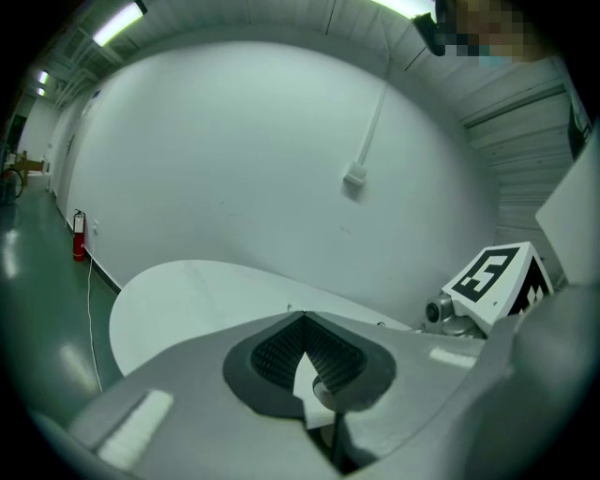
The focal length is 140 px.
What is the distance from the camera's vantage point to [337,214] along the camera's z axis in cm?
63.6

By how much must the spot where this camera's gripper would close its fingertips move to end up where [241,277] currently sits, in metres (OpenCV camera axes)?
(-0.220, 0.073, 0.361)

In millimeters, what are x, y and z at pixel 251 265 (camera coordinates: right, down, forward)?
(-230, 110, 632)

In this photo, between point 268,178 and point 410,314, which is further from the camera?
point 410,314

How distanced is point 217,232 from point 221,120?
1.879 feet

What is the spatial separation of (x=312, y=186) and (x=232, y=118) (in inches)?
21.41

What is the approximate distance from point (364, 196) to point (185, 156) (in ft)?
3.043

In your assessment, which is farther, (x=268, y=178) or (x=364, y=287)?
(x=364, y=287)

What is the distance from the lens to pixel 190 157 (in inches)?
21.15

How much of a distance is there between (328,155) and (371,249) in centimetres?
51.0

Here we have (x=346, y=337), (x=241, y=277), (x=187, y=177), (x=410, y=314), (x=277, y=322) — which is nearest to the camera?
(x=346, y=337)

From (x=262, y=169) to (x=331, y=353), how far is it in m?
0.673

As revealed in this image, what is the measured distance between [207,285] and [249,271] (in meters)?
0.216

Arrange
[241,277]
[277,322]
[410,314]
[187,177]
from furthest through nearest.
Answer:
[410,314] > [187,177] > [241,277] > [277,322]

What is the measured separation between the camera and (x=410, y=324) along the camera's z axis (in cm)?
78.8

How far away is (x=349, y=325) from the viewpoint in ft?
0.277

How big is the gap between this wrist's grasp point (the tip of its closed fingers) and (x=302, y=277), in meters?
0.563

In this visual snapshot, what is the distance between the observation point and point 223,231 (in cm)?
60.2

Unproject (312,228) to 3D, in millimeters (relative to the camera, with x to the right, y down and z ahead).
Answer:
(52, -64, 635)

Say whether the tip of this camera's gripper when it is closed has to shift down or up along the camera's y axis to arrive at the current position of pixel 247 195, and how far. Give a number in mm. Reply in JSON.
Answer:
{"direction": "up", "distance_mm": 263}

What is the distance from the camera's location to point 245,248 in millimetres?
620

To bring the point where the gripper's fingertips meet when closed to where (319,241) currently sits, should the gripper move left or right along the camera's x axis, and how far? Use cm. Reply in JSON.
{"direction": "right", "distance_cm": 7.5}

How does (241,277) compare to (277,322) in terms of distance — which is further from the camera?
(241,277)

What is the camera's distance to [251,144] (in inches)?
21.99

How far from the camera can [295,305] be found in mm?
448

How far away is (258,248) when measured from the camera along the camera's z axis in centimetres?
62.6

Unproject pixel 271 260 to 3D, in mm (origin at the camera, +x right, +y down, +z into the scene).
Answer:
(-137, 82, 638)
